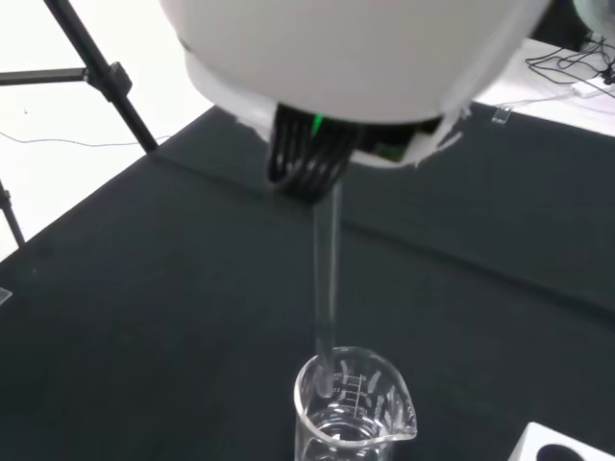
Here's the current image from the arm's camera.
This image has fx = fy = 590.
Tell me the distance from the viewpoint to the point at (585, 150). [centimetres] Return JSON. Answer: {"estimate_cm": 76.0}
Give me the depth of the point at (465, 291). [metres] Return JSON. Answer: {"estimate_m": 0.554}
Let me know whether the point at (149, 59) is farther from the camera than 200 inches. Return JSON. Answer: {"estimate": false}
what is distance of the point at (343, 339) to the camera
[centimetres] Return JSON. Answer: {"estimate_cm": 50.4}
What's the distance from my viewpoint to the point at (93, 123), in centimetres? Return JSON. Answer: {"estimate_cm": 196.1}
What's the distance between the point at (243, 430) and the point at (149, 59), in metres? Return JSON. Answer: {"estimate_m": 1.950}
